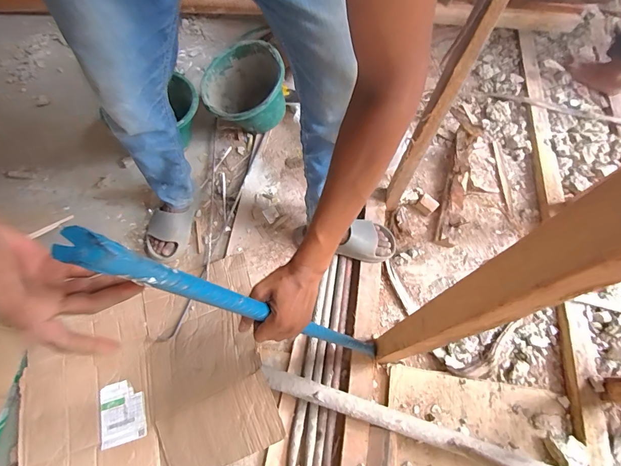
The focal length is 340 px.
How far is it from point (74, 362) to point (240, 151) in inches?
29.83

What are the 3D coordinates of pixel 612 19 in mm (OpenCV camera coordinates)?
(1276, -905, 1488)

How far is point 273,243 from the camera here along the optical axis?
1019 millimetres

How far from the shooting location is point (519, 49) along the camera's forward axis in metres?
1.375

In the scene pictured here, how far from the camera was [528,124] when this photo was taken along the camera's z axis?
120.9 centimetres

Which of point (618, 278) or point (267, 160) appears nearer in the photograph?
point (618, 278)

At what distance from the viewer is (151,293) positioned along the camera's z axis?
93.9 cm

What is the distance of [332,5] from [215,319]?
72.8cm

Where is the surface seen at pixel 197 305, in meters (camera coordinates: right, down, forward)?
(-0.307, 0.196, 0.924)

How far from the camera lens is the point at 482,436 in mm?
827

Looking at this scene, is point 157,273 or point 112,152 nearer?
point 157,273

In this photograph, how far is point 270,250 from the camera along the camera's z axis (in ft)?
3.304

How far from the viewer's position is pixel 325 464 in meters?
0.774

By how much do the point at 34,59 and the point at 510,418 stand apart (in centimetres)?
191.8

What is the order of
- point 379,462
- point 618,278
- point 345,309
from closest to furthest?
point 618,278
point 379,462
point 345,309

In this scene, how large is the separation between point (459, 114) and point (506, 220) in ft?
1.368

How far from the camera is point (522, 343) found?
3.027 feet

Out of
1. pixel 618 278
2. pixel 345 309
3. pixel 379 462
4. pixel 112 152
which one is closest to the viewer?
pixel 618 278

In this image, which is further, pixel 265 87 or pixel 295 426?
pixel 265 87

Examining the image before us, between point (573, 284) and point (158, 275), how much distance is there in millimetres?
334

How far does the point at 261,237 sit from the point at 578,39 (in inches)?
58.40

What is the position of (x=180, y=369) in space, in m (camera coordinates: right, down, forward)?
(-0.319, 0.335, 0.836)

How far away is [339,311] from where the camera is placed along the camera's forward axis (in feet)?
3.002
